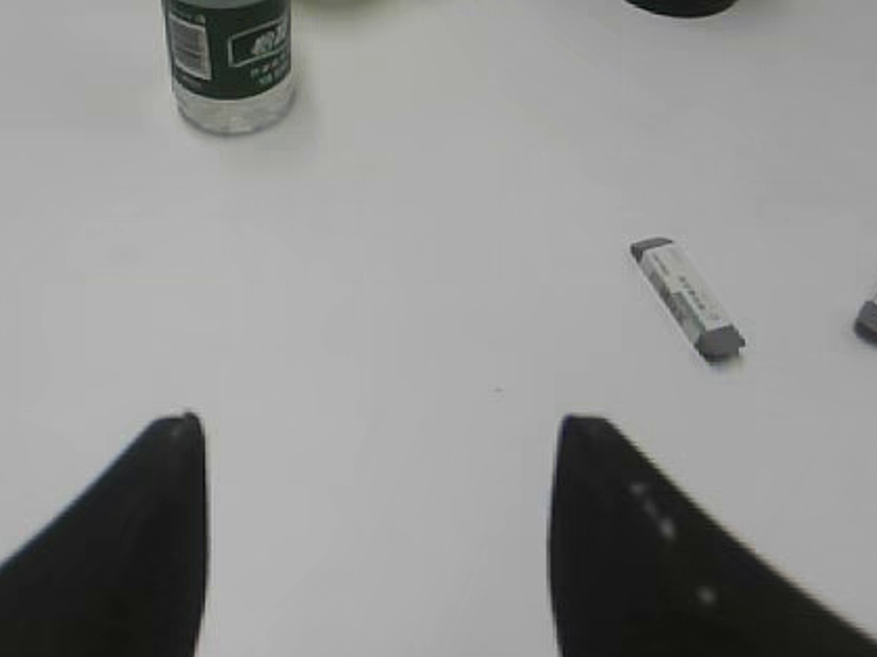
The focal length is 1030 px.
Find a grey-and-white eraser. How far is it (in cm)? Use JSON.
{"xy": [668, 266], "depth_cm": 43.4}
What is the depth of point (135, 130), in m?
0.490
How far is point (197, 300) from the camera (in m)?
0.424
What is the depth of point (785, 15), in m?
0.565
